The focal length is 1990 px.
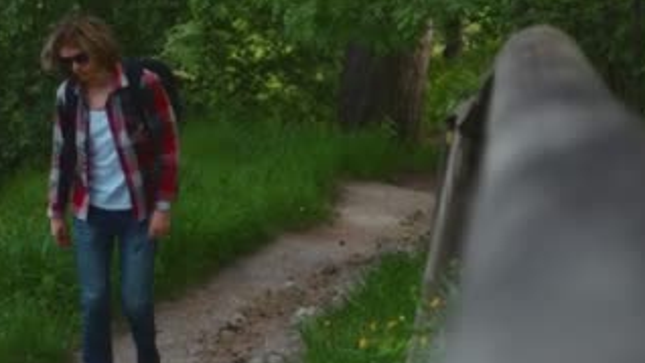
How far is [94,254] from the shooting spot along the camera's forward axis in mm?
8388

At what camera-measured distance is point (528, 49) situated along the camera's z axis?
3.75 m

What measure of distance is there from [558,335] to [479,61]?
13.1 metres

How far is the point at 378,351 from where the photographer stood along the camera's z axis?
6713mm

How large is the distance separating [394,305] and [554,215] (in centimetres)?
771

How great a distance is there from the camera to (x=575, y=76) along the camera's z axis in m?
2.78

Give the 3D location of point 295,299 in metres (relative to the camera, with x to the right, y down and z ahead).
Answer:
(-0.16, 0.68, 11.53)

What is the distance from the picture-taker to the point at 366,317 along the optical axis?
29.3 feet

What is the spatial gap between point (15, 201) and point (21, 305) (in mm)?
4552

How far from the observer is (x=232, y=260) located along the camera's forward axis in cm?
1250

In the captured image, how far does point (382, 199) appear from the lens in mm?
16219

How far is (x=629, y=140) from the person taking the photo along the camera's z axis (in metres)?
1.61

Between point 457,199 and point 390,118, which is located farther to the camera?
point 390,118

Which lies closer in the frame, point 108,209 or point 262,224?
point 108,209

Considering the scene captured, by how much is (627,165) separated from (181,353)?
8.69m

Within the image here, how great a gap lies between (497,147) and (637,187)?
0.85 metres

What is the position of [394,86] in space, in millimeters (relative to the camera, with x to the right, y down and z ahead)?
(749, -992, 20727)

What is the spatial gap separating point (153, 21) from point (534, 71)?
49.5ft

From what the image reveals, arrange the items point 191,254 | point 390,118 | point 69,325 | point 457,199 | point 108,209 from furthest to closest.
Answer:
point 390,118 → point 191,254 → point 69,325 → point 108,209 → point 457,199

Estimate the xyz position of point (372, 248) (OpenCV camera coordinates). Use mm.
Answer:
(337, 454, 13539)

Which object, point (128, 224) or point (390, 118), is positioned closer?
point (128, 224)

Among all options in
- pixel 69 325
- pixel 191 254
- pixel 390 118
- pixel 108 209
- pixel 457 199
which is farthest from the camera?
pixel 390 118

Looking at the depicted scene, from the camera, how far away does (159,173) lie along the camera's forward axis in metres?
8.30
